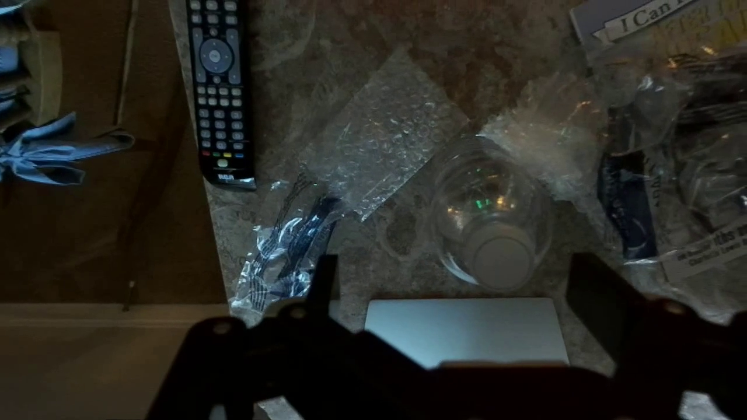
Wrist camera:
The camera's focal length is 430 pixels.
- relative to the white cap near <499, 245>, is the black remote left or right in the picture?
= left
- Destination is the bottle. Moving the black remote there: closer to the camera or farther from the camera?
= closer
- Which way does the white cap near <499, 245> need to move relative to the camera to reach the black remote, farther or closer?
= farther
- is a 0.012 m opening between the fingers wide enough for the white cap near <499, 245>? Answer yes or no.
= No.
- Which side of the black remote is the bottle on in the image, left or right?
= right
